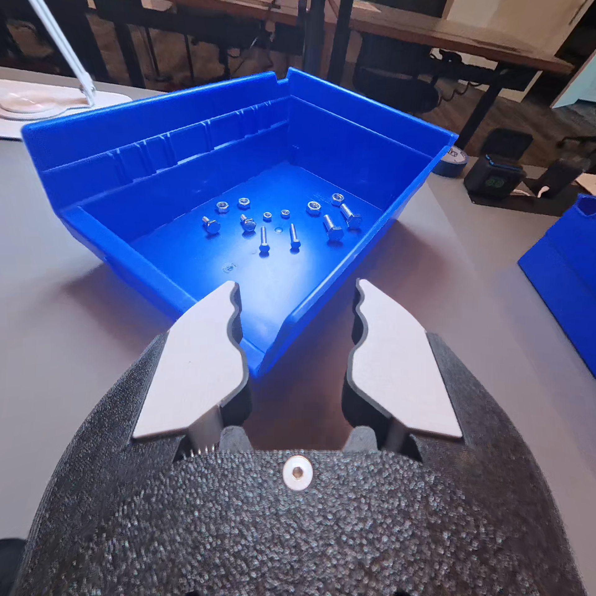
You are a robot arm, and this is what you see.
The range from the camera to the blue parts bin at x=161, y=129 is 9 inches.
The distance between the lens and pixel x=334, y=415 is 7 inches.
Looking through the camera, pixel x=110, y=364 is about 7 inches away.
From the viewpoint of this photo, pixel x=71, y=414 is 6 inches away.
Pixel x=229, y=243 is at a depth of 10 inches.
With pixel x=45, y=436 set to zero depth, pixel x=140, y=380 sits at -3 inches.
